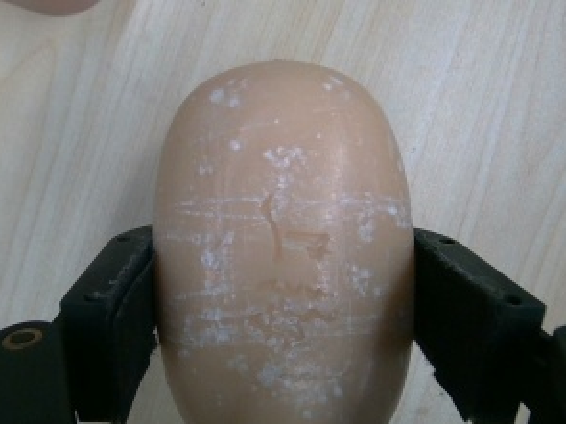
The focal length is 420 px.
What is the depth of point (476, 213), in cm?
14.0
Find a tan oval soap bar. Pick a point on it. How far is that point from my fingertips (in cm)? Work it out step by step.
Where the fingertips would meet: at (279, 258), depth ≈ 11.4 cm
Tan oval soap bar: at (284, 233), depth ≈ 7.4 cm
Ahead = object depth − fingertip depth = 7.4 − 11.4 = -4.0 cm
Right of the fingertips ≈ -0.2 cm
Down from the fingertips ≈ -0.7 cm
Total distance = √(ahead² + right² + down²) = √((-4.0)² + (-0.2)² + (-0.7)²) = 4.1 cm
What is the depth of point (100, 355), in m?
0.067
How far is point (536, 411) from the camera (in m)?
0.067
